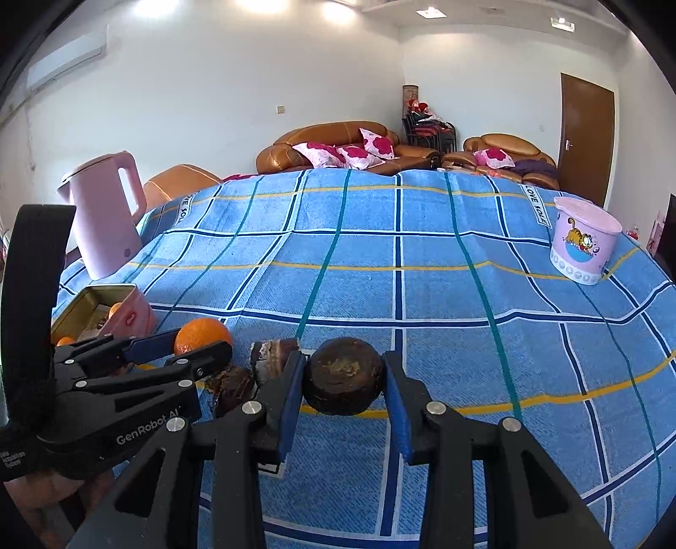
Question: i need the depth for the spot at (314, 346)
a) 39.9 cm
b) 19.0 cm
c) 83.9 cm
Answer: b)

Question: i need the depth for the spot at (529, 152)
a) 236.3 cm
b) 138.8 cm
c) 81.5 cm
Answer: a)

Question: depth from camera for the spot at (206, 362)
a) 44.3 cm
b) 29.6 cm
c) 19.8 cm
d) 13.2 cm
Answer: d)

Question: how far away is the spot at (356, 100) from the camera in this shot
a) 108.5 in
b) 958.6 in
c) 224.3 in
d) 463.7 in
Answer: a)

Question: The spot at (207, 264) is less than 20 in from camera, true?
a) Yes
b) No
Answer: a)

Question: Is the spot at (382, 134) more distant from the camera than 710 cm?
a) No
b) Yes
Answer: a)

